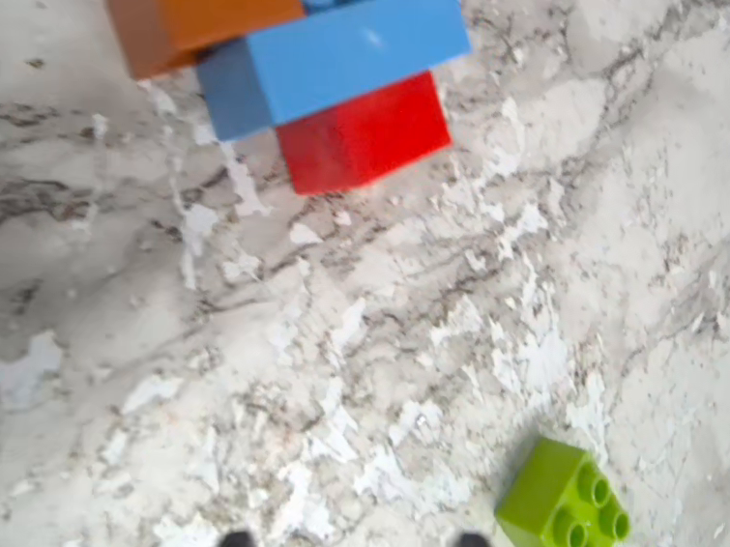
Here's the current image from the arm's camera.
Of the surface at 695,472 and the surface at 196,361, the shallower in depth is the surface at 196,361.
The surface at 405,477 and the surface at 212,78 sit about 12 centimeters from each other.
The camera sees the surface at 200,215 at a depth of 16 centimeters.
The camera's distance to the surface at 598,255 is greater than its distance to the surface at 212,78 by 10 centimeters.
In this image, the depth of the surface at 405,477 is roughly 20 centimeters.
